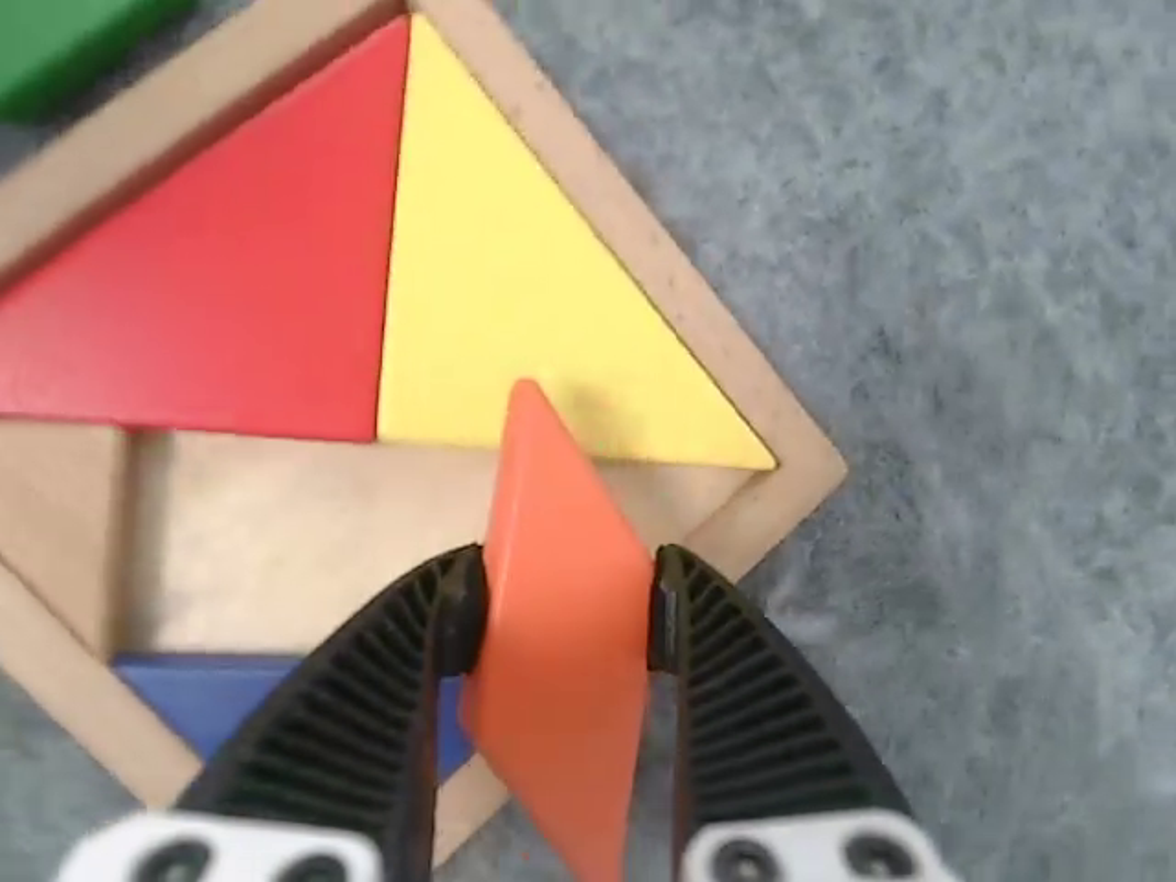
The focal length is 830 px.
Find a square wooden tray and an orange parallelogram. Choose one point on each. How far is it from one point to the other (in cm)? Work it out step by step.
Square wooden tray: at (772, 486), depth ≈ 14.6 cm
Orange parallelogram: at (552, 554), depth ≈ 12.0 cm
Difference in the image plane ≈ 3.8 cm
Depth difference = 14.6 − 12.0 = 2.6 cm
Distance = √(difference in the image plane² + depth difference²) = √(3.8² + 2.6²) = 4.6 cm
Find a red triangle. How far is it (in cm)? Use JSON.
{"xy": [237, 313], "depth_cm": 12.7}
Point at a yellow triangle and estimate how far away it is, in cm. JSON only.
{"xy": [506, 313], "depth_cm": 13.7}
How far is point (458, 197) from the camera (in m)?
0.135
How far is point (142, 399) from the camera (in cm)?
12.4
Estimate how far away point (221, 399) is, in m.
0.126
